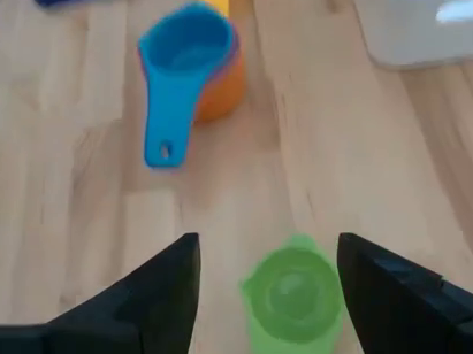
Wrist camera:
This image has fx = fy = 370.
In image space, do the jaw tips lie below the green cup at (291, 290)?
no
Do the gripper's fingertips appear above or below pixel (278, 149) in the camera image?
below
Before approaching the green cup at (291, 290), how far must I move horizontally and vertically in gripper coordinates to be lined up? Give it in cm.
right 2.4 cm, then down 9.2 cm
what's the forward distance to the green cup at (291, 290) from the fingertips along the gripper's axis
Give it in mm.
104 mm
